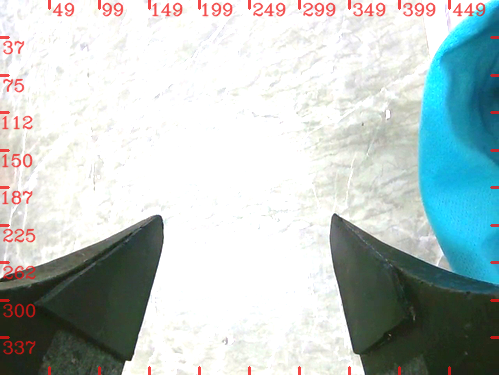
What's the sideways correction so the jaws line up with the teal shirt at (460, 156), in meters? For the teal shirt at (460, 156): 0.09 m to the right.
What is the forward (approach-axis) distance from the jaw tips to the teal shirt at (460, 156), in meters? Close to 0.01 m.
